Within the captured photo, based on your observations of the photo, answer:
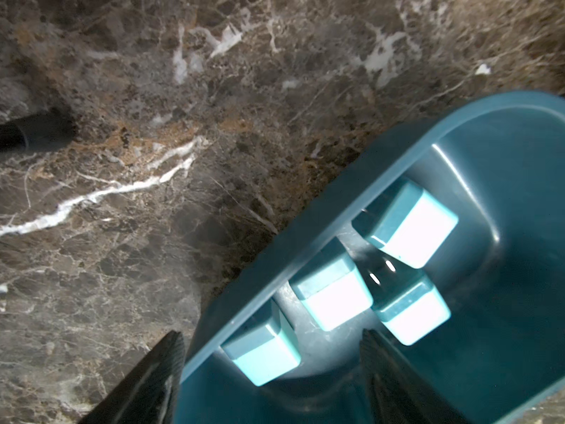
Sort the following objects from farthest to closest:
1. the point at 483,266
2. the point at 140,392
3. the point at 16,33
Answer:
the point at 483,266 > the point at 16,33 > the point at 140,392

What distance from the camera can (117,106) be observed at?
0.130m

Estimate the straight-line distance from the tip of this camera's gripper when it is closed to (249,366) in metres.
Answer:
0.085

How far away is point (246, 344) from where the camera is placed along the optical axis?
15.4cm

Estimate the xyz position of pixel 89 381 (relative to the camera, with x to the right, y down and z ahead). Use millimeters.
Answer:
(-159, 130, 188)

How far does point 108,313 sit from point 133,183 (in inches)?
3.87

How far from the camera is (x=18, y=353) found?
0.174 metres

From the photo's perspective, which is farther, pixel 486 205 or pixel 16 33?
pixel 486 205

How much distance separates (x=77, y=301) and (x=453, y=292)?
285 mm

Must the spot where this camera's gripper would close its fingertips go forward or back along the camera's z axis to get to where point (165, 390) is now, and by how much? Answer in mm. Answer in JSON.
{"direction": "back", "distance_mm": 17}

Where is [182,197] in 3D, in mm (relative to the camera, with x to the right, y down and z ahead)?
(-65, -9, 150)

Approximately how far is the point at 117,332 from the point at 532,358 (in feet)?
0.941

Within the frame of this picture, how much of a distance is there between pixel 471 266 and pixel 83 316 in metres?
0.294

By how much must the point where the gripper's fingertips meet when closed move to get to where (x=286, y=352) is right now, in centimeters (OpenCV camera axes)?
(0.7, 3.8, 6.3)

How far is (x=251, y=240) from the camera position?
16.5 centimetres

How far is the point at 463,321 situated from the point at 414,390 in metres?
0.162

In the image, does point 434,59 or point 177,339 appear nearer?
point 177,339

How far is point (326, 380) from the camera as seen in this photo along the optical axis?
216 millimetres

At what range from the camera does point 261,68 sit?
0.132m

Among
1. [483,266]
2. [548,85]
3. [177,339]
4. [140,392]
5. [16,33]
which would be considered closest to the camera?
[140,392]

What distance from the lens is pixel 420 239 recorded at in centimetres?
14.1

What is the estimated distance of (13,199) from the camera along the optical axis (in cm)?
13.9

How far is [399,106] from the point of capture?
0.148 metres

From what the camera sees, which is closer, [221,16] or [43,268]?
[221,16]

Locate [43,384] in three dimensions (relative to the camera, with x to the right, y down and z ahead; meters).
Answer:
(-0.195, 0.132, 0.185)

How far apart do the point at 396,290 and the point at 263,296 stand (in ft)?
0.346

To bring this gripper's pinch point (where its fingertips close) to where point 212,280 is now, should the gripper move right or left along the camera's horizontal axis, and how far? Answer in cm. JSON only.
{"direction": "left", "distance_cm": 4.7}
